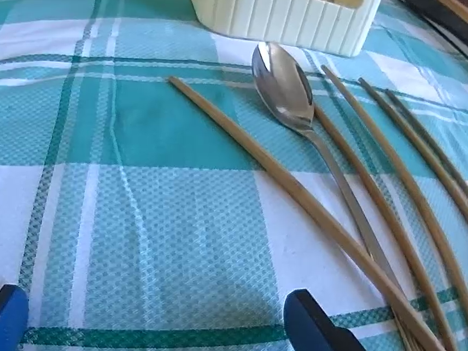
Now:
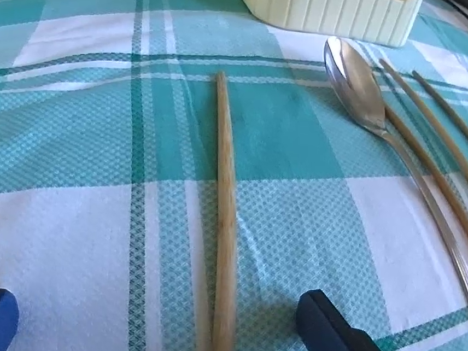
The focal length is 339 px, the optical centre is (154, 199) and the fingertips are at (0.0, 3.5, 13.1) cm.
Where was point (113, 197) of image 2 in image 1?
[27, 175]
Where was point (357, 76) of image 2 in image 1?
[284, 76]
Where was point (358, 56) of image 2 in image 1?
[289, 58]
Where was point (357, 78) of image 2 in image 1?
[283, 78]
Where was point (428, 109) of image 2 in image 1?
[366, 112]
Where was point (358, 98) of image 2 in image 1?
[282, 97]
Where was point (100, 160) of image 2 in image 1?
[23, 144]
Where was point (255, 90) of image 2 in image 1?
[180, 89]
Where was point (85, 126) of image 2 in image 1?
[18, 116]
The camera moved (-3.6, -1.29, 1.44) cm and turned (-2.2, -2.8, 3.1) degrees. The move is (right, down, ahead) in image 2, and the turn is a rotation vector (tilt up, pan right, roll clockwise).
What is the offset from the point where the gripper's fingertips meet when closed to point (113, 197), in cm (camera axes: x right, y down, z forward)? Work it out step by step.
Match in image 1: (27, 175)
Lens distortion: too large to triangulate
Depth ≈ 13.7 cm
Right of the camera = (x - centre x) × depth / focal length = (113 - 154) × 13.7 / 339 = -1.7 cm
Down from the camera = (y - centre y) × depth / focal length = (197 - 199) × 13.7 / 339 = -0.1 cm
From the fingertips = (right, down, depth) - fingertips = (-1.7, -0.1, 13.7) - (0.0, 3.5, 13.1) = (-1.7, -3.6, 0.6) cm
Is that point where the fingertips would close? no
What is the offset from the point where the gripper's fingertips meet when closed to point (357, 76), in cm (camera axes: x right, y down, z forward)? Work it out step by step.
Match in image 1: (284, 76)
Lens distortion: too large to triangulate
Depth ≈ 16.2 cm
Right of the camera ≈ 11.9 cm
Down from the camera ≈ -7.2 cm
From the fingertips = (right, down, depth) - fingertips = (11.9, -7.2, 16.2) - (0.0, 3.5, 13.1) = (11.9, -10.7, 3.1) cm
Is that point where the fingertips would close? no
